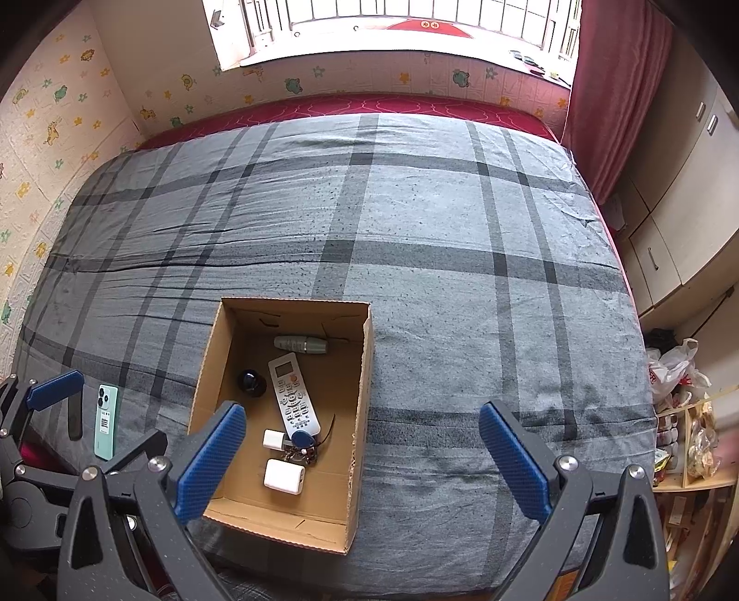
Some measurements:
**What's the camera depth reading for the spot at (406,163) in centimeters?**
62.2

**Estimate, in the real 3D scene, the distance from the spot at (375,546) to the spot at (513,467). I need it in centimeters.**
35.0

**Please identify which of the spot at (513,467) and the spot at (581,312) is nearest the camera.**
spot at (513,467)

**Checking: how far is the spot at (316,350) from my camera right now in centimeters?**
43.2

